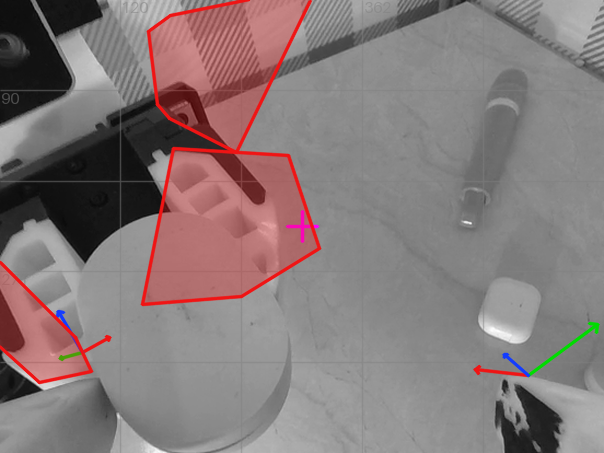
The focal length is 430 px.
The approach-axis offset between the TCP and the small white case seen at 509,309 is 24.4 centimeters.
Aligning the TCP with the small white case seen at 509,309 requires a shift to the right.
